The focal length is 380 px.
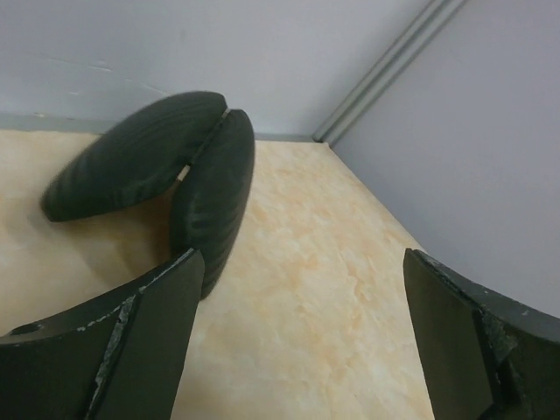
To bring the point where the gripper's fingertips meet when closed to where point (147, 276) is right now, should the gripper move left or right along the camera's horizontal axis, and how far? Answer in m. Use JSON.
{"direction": "left", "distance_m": 0.047}

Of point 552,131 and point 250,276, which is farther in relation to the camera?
point 552,131

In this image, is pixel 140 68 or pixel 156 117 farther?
pixel 140 68

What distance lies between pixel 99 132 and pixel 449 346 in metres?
0.243

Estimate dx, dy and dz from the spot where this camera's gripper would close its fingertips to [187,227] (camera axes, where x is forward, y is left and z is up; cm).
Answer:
(0.6, 4.5, 1.2)

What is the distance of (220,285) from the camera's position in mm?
207

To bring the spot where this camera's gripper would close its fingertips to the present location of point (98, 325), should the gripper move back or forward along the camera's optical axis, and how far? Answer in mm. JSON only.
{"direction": "back", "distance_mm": 71}

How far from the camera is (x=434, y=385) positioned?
0.363ft

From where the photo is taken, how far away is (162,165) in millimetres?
160

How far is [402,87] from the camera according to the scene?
1.772 ft

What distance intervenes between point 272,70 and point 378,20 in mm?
162

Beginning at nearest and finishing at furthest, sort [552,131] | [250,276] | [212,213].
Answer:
[212,213], [250,276], [552,131]

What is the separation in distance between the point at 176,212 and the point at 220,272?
0.139ft

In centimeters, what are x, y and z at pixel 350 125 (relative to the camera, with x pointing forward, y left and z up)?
(58.5, -11.0, 13.2)

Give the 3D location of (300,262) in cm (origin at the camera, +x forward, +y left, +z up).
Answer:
(27.4, -1.5, -3.8)

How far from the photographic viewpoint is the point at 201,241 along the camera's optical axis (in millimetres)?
160

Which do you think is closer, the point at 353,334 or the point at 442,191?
the point at 353,334

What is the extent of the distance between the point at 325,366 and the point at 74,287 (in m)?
0.136

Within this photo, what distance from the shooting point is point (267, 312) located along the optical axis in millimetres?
215

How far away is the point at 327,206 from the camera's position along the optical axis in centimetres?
38.2

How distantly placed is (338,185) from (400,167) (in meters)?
0.158

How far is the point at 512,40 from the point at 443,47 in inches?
3.32

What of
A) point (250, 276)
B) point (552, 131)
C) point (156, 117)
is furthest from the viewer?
point (552, 131)

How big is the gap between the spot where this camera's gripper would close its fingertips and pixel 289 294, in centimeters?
9.7

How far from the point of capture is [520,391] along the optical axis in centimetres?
6.7

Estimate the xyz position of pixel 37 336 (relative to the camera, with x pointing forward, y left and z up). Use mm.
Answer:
(69, 43, -22)

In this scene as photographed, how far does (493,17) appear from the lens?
47.3cm
